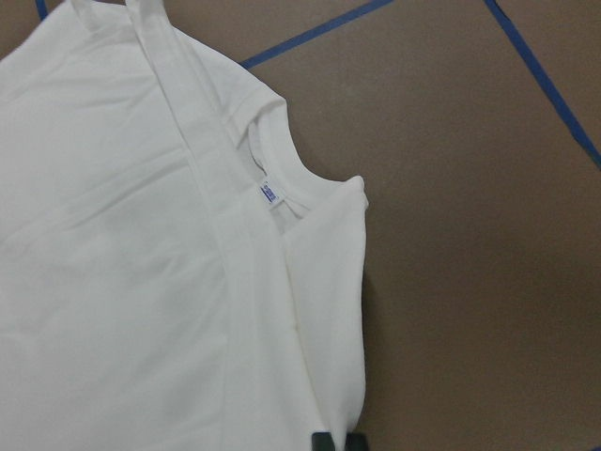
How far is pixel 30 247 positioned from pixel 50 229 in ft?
0.07

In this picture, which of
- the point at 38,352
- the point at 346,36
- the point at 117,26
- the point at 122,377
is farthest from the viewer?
the point at 117,26

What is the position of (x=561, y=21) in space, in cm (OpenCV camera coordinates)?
(22.1, -17.3, 36.7)

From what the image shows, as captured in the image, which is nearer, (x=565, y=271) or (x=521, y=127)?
(x=565, y=271)

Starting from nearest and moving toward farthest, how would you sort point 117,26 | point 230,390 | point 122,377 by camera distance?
point 230,390, point 122,377, point 117,26

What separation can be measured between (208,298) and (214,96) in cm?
18.0

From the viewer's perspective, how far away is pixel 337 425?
16.8cm

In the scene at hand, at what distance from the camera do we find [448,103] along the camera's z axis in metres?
0.36

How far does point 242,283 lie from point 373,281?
0.10 meters

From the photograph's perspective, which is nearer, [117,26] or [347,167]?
[347,167]

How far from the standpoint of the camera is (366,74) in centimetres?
38.3

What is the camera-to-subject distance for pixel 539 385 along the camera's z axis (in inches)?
11.94

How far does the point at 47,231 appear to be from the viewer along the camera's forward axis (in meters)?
0.38

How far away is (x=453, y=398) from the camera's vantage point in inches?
12.15

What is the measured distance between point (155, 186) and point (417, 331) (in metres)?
0.24

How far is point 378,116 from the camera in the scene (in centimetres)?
37.1

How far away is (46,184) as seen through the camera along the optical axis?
1.286 ft

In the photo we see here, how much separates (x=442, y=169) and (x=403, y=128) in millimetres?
48

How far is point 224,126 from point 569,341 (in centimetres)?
31.4

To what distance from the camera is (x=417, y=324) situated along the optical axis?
1.065 feet

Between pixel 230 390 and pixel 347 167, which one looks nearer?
pixel 230 390

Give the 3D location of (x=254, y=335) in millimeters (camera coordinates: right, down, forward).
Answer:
(-32, 77, 298)

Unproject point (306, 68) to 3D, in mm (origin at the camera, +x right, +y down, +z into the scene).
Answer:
(4, -141, 394)
